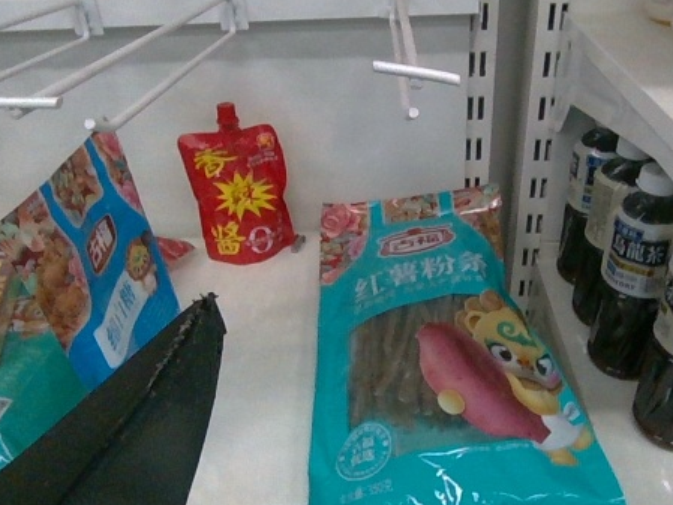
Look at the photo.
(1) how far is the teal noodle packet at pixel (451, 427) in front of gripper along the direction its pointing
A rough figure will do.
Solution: Roughly 19 cm.
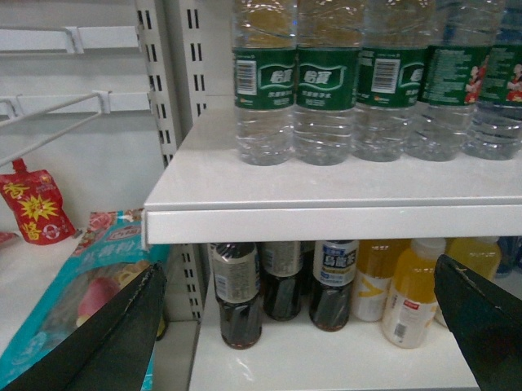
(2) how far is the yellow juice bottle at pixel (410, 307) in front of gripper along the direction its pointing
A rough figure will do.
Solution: Roughly 23 cm.
